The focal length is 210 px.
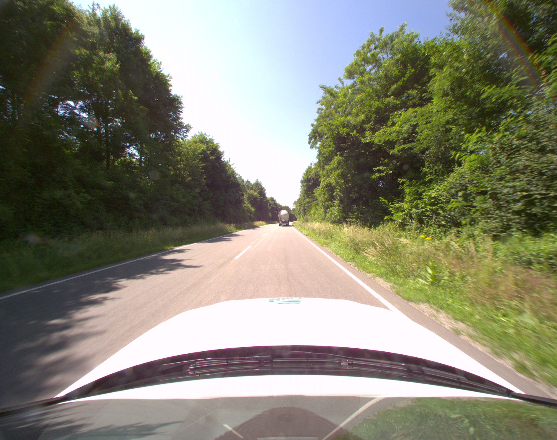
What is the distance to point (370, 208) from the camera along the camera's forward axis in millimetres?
17473

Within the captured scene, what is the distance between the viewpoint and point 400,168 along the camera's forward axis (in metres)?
14.2

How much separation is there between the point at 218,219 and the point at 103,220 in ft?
75.7

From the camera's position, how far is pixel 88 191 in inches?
466

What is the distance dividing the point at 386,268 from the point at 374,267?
740 millimetres

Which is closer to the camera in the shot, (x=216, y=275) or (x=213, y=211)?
(x=216, y=275)

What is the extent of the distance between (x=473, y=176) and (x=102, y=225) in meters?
18.5

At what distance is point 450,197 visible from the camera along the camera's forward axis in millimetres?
8188

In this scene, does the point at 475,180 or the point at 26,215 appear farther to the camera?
the point at 26,215

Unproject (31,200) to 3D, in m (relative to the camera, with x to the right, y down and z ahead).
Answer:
(-11.86, -0.87, 9.86)

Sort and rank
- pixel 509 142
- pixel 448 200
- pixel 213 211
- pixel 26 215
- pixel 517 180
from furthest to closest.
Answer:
pixel 213 211, pixel 26 215, pixel 448 200, pixel 509 142, pixel 517 180

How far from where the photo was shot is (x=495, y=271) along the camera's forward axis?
4.46 meters

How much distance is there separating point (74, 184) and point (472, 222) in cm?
1799

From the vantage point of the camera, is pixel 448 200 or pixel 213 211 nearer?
pixel 448 200

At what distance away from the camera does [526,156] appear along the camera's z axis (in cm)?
538

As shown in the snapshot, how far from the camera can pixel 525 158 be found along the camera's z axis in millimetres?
5233

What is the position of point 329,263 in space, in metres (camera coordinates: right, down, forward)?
(1.64, 1.54, 7.22)

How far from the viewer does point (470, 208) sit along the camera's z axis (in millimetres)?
6754

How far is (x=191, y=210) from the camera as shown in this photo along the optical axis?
27.9 meters

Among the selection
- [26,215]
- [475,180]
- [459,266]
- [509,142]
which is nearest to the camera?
[459,266]

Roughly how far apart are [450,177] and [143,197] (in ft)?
66.3

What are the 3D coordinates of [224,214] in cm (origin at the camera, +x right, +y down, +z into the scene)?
(-1058, -74, 3813)

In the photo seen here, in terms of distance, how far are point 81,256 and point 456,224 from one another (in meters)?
14.3
